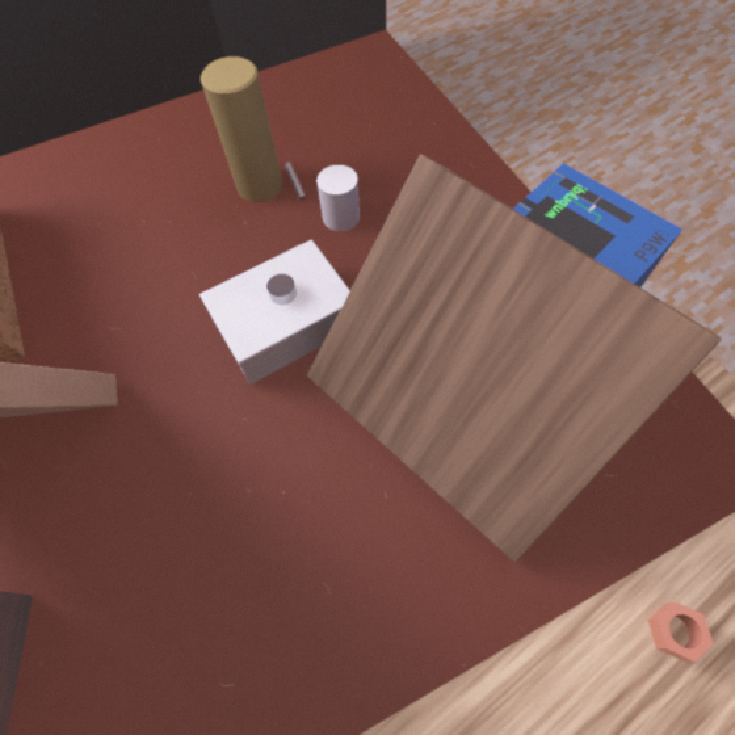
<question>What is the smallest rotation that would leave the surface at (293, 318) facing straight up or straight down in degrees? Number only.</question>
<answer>0</answer>
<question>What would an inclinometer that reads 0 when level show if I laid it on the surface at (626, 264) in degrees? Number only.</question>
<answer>0</answer>
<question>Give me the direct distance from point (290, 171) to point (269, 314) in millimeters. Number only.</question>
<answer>131</answer>
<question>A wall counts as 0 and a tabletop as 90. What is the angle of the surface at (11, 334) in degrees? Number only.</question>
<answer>0</answer>
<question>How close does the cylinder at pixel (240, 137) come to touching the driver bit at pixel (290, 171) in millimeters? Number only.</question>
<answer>5</answer>
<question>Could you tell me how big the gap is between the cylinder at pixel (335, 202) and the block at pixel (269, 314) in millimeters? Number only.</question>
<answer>31</answer>
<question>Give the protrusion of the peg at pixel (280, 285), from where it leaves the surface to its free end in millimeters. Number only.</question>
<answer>8</answer>
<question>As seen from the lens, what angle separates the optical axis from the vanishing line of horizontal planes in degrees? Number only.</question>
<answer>62</answer>
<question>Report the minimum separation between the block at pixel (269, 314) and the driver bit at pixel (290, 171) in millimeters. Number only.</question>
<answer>57</answer>
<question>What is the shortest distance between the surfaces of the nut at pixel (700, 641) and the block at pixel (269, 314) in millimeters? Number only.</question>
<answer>199</answer>
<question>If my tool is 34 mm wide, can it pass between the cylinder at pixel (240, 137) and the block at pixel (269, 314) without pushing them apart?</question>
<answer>Yes</answer>
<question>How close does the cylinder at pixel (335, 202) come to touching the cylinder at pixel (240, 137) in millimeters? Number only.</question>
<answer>35</answer>
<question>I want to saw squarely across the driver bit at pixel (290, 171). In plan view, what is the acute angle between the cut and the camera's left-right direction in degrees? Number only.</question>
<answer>17</answer>
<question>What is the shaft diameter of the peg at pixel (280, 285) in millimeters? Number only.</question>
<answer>15</answer>
